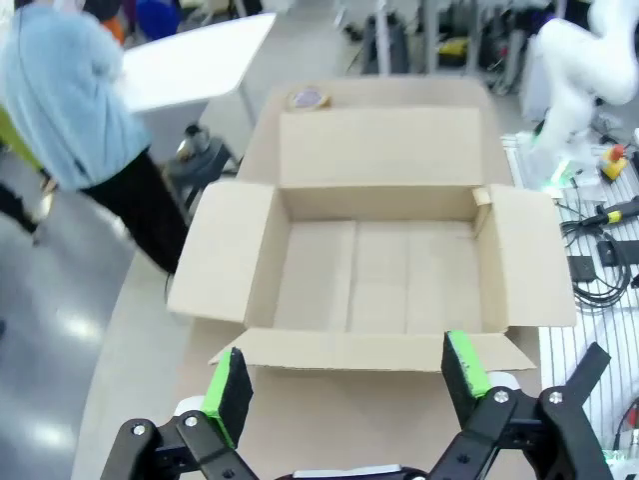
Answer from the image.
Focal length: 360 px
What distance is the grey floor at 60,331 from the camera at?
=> 169 centimetres
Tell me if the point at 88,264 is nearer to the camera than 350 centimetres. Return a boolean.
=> true
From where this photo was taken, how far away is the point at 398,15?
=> 201 centimetres
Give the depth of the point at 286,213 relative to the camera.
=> 65 centimetres
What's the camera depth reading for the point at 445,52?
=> 218 centimetres
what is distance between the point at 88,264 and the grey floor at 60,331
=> 45 centimetres
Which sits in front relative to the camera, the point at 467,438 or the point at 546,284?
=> the point at 467,438
